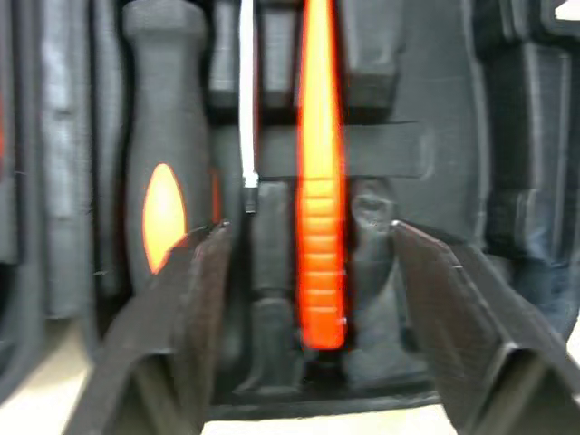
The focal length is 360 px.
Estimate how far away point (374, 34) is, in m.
0.102
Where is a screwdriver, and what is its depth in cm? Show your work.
Location: (166, 31)
Edge pixels: (130, 145), (208, 144)
Apparent size = √((208 - 130)² + (145 - 144)²) = 78 px
Real size ≈ 2.1 cm
Distance = focal length · real size / apparent size = 360 · 2.1 / 78 = 9.7 cm
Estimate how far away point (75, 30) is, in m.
0.095
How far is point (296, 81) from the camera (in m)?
0.104
